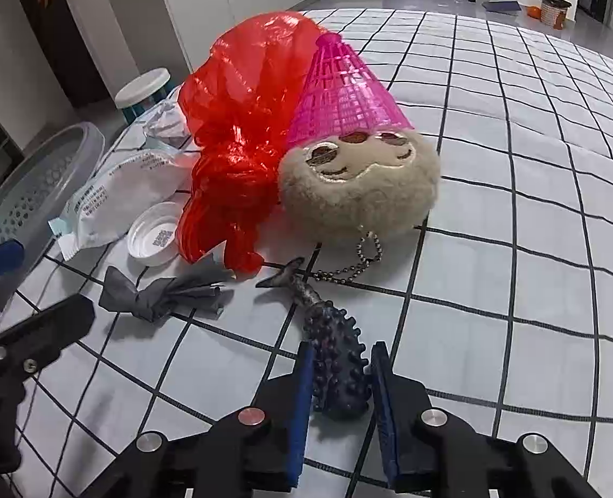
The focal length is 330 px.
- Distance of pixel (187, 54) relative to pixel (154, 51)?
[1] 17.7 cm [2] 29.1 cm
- 1
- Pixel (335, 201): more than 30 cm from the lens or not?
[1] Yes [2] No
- 2
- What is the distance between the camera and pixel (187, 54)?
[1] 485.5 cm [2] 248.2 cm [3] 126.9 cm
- 3
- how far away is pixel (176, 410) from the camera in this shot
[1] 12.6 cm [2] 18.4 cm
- 1
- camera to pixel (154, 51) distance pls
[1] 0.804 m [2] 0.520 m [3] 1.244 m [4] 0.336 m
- 3
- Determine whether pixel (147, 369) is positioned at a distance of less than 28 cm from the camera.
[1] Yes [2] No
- 1
